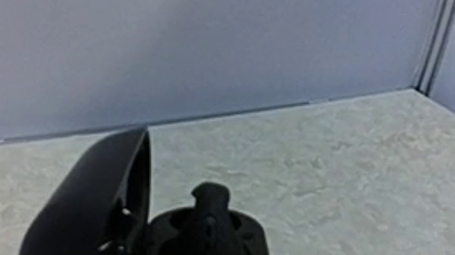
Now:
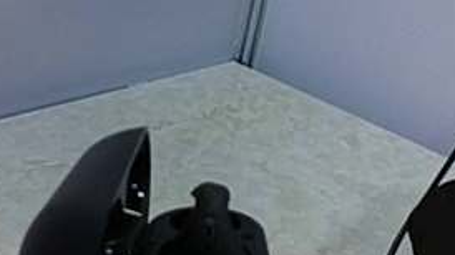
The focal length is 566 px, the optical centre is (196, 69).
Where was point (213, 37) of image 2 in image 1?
[394, 62]
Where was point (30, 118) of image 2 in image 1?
[213, 124]
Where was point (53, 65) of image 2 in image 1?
[240, 75]
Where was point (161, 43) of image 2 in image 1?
[345, 64]
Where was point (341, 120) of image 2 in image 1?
out of view
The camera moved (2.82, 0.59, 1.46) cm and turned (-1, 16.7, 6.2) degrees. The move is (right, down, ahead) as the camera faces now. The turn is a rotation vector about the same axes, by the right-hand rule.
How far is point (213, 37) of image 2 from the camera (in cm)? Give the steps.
Match in image 1: (394, 62)
Lens distortion: too large to triangulate
Depth ≈ 103.6 cm
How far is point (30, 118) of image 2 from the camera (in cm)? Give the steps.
Match in image 1: (213, 124)
Lens distortion: too large to triangulate
Depth ≈ 71.2 cm
